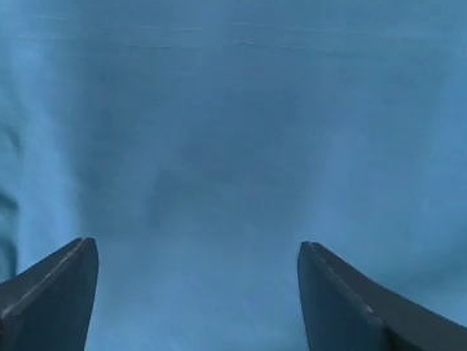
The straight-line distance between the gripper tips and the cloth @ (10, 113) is 101 mm.
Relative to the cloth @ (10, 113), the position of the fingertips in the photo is lower.
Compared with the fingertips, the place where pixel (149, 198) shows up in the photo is higher.
